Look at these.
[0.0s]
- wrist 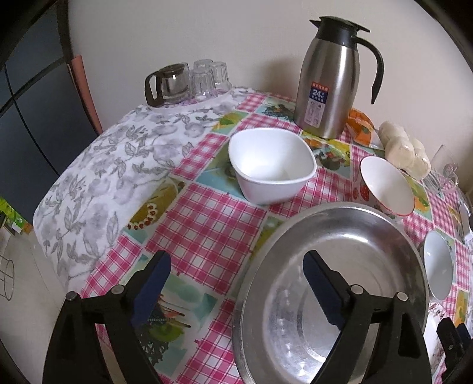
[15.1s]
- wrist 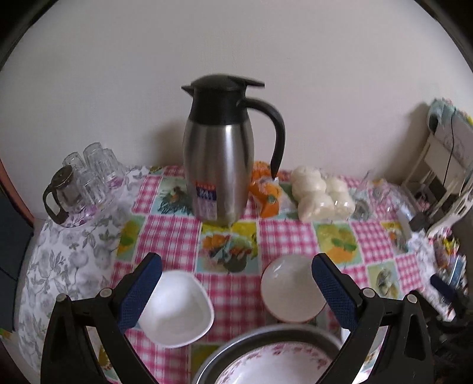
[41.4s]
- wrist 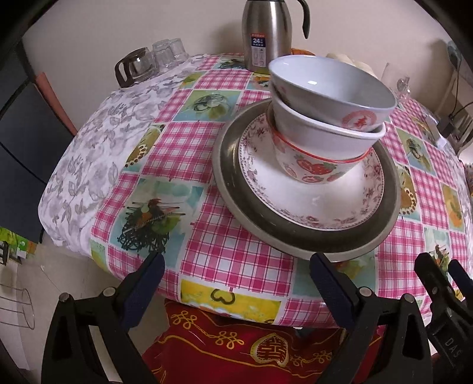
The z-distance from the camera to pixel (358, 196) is 0.177 m.
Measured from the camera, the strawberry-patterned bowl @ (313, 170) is 0.151 m away.
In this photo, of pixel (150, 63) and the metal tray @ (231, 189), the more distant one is pixel (150, 63).
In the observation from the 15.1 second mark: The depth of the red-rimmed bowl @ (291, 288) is 0.260 m.
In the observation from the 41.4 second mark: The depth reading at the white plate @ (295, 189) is 0.191 m.
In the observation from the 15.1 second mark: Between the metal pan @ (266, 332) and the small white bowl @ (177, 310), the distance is 0.148 m.
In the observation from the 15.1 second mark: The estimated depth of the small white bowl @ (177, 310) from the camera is 0.250 m.
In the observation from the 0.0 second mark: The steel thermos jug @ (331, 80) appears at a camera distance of 0.243 m.
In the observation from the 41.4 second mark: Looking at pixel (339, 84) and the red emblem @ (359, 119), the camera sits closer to the red emblem @ (359, 119).
